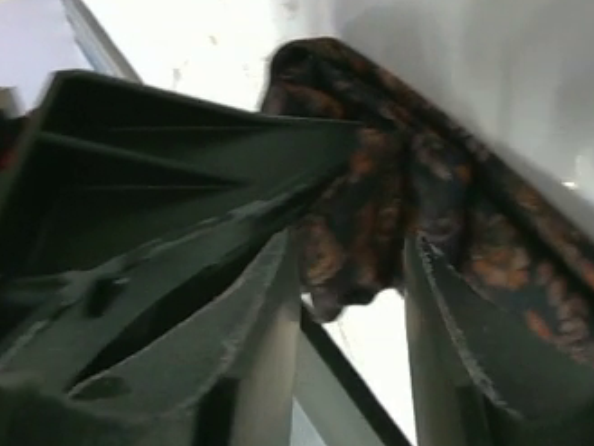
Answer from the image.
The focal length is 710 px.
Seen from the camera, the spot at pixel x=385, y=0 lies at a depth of 16.7 cm.
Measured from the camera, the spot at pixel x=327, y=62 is 19.3 cm away.
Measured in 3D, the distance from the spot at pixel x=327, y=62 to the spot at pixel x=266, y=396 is 12.0 cm.
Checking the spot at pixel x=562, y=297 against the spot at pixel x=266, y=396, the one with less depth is the spot at pixel x=266, y=396.
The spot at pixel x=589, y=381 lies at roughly 7.3 cm from the camera.
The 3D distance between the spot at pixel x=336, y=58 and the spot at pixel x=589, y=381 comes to 13.7 cm.
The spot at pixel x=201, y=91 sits 38.1 cm from the camera.
